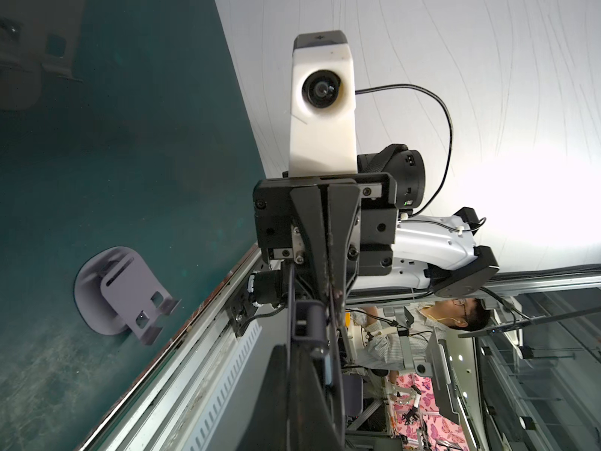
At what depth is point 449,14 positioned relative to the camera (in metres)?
0.563

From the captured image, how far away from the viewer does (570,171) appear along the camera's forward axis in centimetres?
61.4

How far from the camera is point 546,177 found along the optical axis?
628mm

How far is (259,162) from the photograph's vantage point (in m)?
0.688

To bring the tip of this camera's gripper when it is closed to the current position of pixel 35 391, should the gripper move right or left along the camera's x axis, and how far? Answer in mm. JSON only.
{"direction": "left", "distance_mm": 206}

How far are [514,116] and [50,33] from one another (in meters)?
0.814

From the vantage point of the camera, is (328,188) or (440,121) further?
(440,121)

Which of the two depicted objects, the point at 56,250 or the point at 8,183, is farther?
the point at 56,250

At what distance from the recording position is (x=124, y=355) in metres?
0.266

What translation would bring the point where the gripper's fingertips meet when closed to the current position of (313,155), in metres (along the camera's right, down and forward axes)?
(0.010, -0.085, 0.048)

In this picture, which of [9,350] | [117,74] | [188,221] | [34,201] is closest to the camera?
[9,350]

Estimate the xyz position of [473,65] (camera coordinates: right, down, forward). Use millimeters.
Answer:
(398, -346, 584)

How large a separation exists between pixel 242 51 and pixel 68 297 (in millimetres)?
669

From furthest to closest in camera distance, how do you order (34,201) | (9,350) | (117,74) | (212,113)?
(212,113), (117,74), (34,201), (9,350)

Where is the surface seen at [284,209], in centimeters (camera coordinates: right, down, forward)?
(-1.1, -1.0, 17.0)

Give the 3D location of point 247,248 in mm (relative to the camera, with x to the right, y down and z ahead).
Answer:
(-116, 47, 548)

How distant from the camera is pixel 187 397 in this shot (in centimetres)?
33.4

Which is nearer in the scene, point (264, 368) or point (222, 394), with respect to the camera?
point (222, 394)

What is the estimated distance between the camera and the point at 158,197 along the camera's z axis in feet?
1.113

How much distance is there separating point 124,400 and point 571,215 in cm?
95.3

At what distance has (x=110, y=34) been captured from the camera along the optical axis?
1.003 feet

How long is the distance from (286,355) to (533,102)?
0.796 m

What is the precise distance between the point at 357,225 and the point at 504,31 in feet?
2.284

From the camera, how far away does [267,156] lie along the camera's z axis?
2.452ft

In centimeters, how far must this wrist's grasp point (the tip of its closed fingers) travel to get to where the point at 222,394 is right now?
37.7

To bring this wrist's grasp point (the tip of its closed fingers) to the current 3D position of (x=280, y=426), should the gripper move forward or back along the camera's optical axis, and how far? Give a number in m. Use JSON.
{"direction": "back", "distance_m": 0.039}

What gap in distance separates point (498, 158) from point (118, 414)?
841 millimetres
